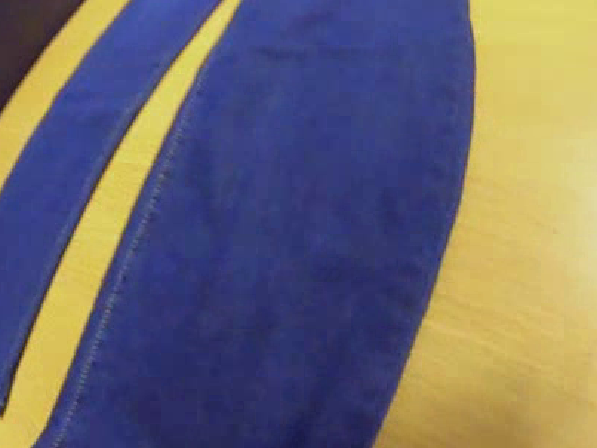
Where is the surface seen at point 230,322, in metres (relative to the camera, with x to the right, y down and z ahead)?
(-0.031, 0.050, 0.208)

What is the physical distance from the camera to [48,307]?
29.3 cm

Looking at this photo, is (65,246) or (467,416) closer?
(467,416)

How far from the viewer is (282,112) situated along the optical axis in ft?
0.843

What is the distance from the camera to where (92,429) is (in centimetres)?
21.5

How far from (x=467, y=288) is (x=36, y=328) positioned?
0.279m

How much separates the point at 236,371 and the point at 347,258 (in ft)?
0.241

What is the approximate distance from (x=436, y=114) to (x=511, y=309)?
0.345ft

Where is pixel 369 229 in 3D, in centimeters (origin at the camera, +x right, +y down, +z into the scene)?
(3.0, 0.2, 19.9)

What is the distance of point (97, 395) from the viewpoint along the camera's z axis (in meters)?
0.225

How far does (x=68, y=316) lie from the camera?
10.77 inches

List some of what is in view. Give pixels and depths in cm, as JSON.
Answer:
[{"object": "wooden table", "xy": [594, 254], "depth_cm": 15.3}]

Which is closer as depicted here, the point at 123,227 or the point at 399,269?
the point at 399,269

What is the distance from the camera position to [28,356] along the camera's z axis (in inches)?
10.95

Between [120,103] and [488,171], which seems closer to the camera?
[488,171]

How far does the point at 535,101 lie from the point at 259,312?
0.170 metres

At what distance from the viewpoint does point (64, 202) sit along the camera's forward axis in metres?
0.344

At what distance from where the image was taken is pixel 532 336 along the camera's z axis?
5.90 inches
